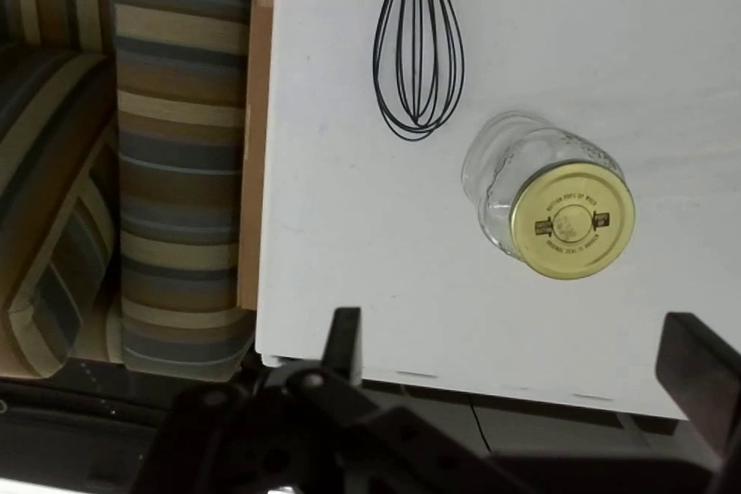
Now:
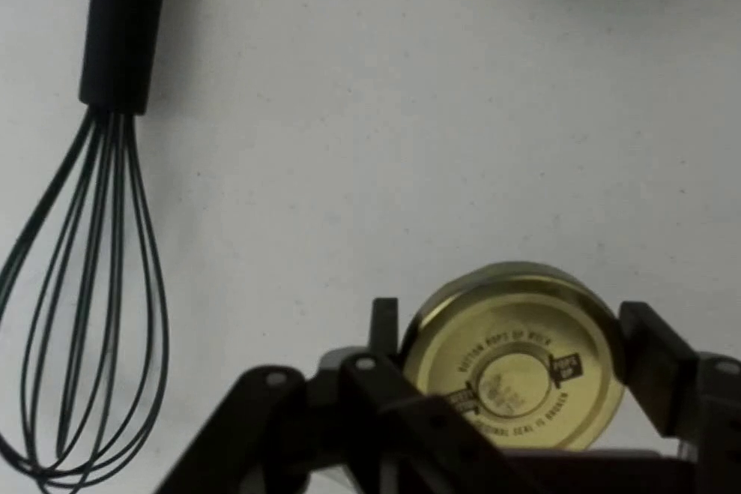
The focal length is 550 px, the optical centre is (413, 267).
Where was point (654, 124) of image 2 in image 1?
out of view
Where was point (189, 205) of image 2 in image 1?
out of view
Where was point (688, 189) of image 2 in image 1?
out of view
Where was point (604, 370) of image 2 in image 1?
moved
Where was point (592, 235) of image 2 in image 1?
out of view
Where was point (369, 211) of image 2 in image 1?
out of view
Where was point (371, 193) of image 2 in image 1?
out of view
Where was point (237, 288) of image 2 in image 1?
[481, 20]
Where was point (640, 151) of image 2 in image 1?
out of view
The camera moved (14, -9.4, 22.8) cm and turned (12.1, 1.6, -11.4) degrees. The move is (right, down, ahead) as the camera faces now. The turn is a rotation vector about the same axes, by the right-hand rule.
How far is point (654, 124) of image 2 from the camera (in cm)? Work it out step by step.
Match in image 1: out of view, so can't triangulate
Estimated depth ≈ 21.1 cm
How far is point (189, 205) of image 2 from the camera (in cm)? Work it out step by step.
Match in image 1: out of view, so can't triangulate
Estimated depth ≈ 22.1 cm
